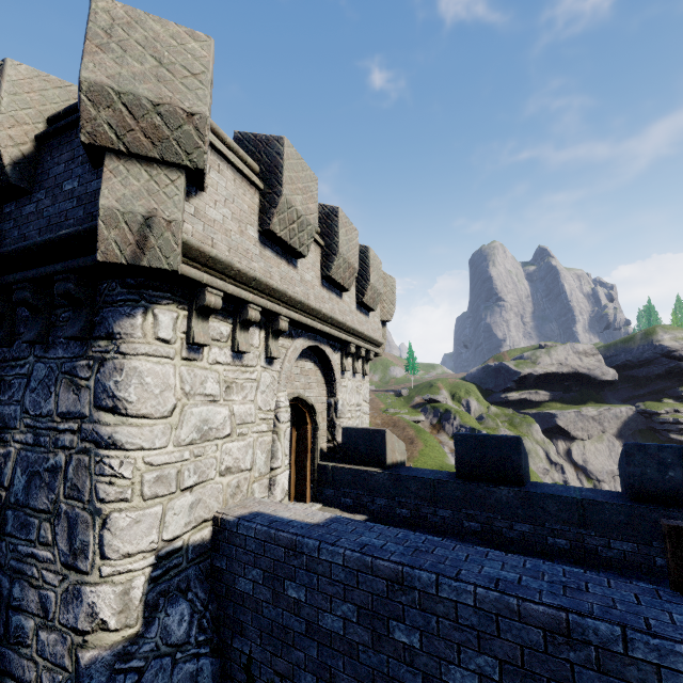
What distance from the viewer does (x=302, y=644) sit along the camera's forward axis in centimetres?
425

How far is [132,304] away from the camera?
461 centimetres

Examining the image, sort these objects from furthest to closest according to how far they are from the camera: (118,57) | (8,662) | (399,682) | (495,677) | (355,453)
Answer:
(355,453)
(8,662)
(118,57)
(399,682)
(495,677)

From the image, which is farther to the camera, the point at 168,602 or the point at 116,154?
the point at 168,602

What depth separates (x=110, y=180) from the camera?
408 centimetres

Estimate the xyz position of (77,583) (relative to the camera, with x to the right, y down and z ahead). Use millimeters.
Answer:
(-3212, 2939, 4152)

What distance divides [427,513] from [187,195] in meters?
7.59

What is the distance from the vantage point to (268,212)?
611cm

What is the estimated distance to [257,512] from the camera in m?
5.38

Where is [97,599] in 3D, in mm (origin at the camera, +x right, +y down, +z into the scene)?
(-2893, 3057, 4051)

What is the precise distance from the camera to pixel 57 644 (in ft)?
13.6

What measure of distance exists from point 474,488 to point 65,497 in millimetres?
6941

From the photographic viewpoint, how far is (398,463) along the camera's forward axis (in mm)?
8992

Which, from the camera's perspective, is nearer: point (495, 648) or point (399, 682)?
point (495, 648)

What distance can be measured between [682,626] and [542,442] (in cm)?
6622

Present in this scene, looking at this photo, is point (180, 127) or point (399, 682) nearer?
point (399, 682)

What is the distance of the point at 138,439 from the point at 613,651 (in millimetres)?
5230

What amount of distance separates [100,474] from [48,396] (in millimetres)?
1626

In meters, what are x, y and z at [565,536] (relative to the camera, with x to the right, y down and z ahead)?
(4.04, 3.52, 6.17)

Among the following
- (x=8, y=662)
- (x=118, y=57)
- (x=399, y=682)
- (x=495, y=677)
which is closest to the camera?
(x=495, y=677)

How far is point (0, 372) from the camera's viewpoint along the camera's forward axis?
5.50 metres

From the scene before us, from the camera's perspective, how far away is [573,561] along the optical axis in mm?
5973

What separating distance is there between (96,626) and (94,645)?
0.19m
